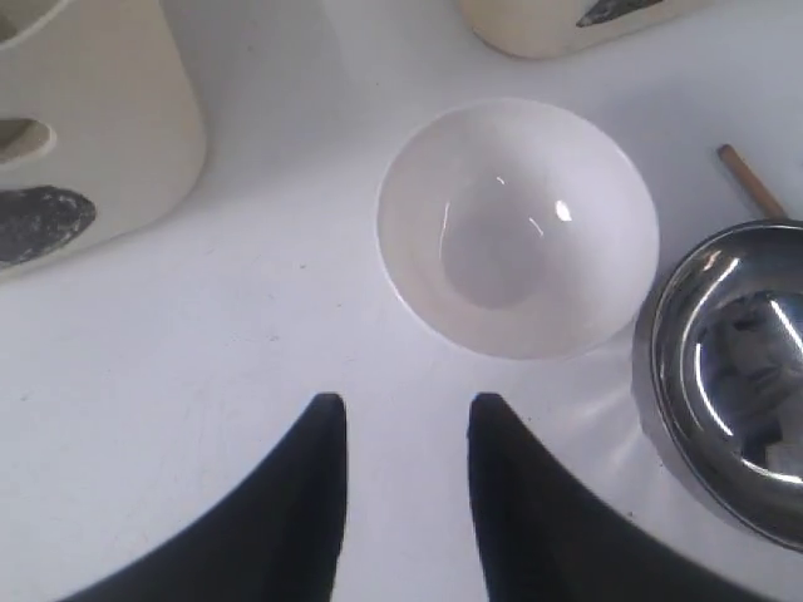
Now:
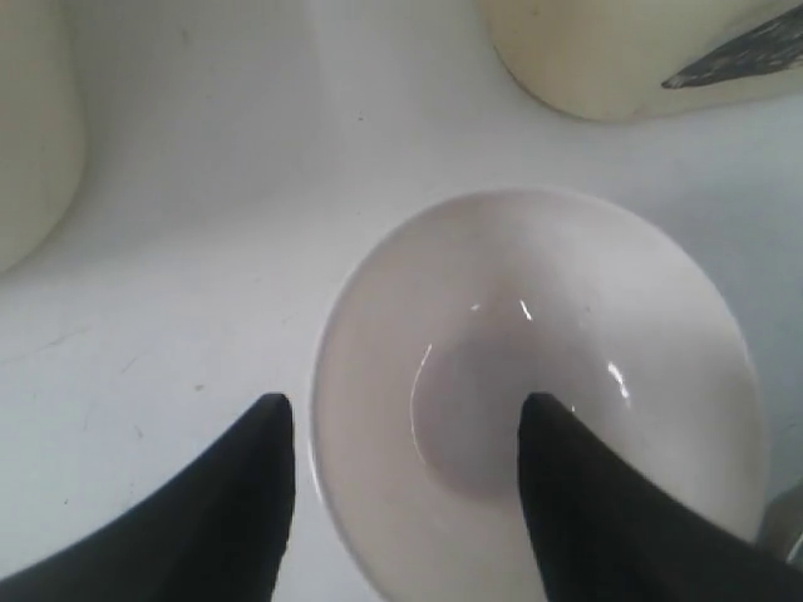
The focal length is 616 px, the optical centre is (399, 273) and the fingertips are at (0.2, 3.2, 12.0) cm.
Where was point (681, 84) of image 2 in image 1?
[591, 23]
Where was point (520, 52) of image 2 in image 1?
[478, 17]
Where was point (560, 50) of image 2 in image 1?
[503, 11]
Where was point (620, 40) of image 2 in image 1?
out of view
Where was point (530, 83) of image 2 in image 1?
[488, 37]
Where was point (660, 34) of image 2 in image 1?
out of view
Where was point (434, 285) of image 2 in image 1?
[440, 170]
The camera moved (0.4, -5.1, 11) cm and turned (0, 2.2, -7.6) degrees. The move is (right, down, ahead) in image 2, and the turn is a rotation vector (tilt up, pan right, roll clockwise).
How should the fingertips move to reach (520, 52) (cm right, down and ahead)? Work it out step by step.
In image 1: (478, 17)
Lens distortion: small
Without the rotation = (478, 17) rotated by (0, -2.2, 7.6) degrees = (487, 29)
Shift in x = 487 - 520 = -33 px
Pixels from centre = 487 - 399 = 88 px
Depth = (focal length × move right - pixels from centre × move ahead) / shift = (616 × 0.4 - 88 × 11) / (-33) = (246.4 - 968) / (-33) = -721.6 / (-33) = 21.9 cm
Right of the camera = (x - centre x) × depth / focal length = (520 - 399) × 21.9 / 616 = 4.3 cm
Down from the camera = (y - centre y) × depth / focal length = (52 - 273) × 21.9 / 616 = -7.9 cm
Offset = (right, down, depth) - fingertips = (4.3, -7.9, 21.9) - (0.2, 3.2, 12.0) = (4.1, -11.1, 9.9) cm
Between the fingers? no
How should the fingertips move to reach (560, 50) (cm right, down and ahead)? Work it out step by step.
In image 1: (503, 11)
Lens distortion: small
Without the rotation = (503, 11) rotated by (0, -2.2, 7.6) degrees = (512, 27)
Shift in x = 512 - 560 = -48 px
Pixels from centre = 512 - 399 = 113 px
Depth = (focal length × move right - pixels from centre × move ahead) / shift = (616 × 0.4 - 113 × 11) / (-48) = (246.4 - 1243) / (-48) = -996.6 / (-48) = 20.8 cm
Right of the camera = (x - centre x) × depth / focal length = (560 - 399) × 20.8 / 616 = 5.4 cm
Down from the camera = (y - centre y) × depth / focal length = (50 - 273) × 20.8 / 616 = -7.5 cm
Offset = (right, down, depth) - fingertips = (5.4, -7.5, 20.8) - (0.2, 3.2, 12.0) = (5.2, -10.7, 8.8) cm
Between the fingers? no
